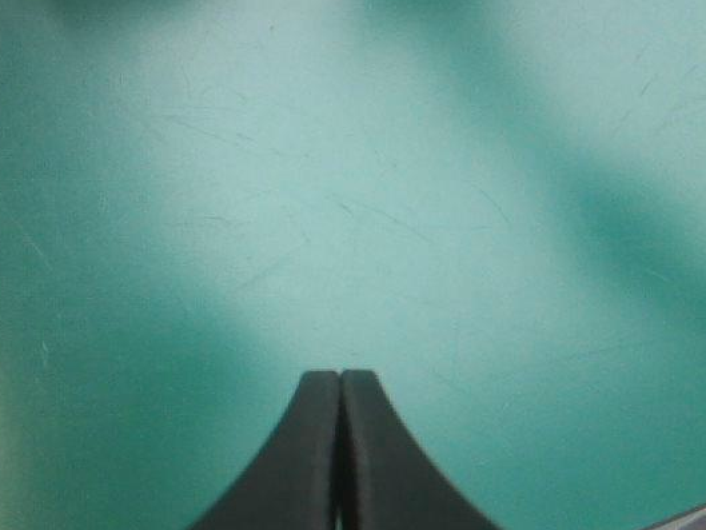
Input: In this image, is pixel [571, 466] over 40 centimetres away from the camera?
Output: no
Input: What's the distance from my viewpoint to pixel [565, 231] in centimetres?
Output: 35.0
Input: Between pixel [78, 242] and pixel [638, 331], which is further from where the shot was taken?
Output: pixel [638, 331]
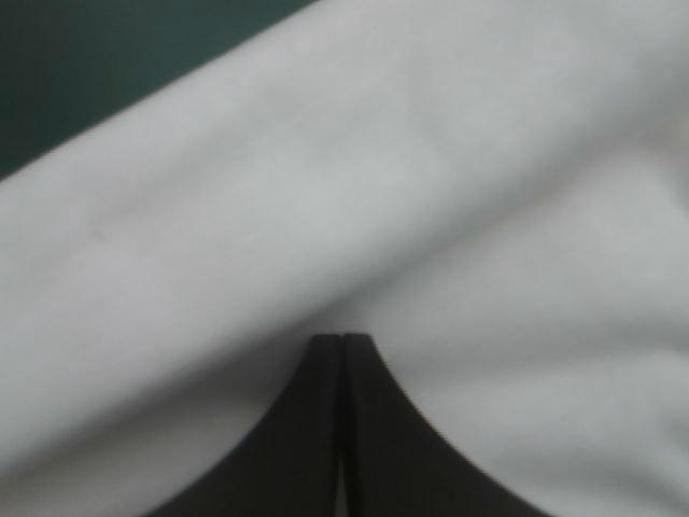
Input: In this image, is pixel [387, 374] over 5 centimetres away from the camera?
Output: yes
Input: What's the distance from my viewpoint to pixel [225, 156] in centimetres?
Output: 11.6
